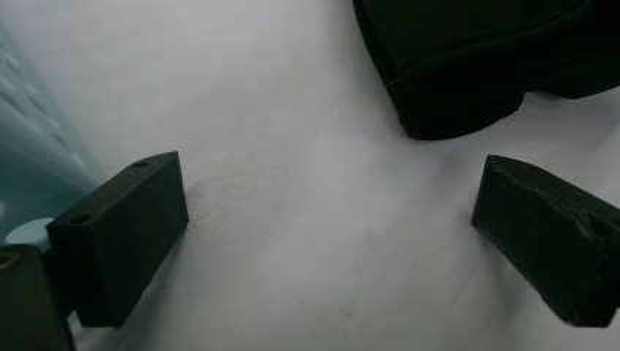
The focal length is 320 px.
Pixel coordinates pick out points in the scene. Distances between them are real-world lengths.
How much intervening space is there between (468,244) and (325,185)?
48 mm

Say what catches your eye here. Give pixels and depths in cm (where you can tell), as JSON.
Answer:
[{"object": "cuff", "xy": [467, 59]}, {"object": "grey mat", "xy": [293, 242], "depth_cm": 9.6}]

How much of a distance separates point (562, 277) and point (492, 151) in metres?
0.060

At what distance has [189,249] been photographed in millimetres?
94

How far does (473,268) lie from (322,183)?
0.170 ft

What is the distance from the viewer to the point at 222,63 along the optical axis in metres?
0.123

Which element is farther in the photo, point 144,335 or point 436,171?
point 436,171

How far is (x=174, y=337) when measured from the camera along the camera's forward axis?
85mm

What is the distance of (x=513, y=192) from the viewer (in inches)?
2.89

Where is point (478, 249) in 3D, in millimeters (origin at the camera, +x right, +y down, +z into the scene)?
(51, 22, 96)

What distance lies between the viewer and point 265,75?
0.399 feet

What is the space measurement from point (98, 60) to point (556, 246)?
0.510 ft

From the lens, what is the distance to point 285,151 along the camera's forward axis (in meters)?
0.108

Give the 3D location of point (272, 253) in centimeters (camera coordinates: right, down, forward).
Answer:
(-1.1, 2.3, 9.4)

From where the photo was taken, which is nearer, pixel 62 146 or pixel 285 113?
pixel 62 146

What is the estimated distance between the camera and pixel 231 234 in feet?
0.316

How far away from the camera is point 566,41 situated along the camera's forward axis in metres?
0.086
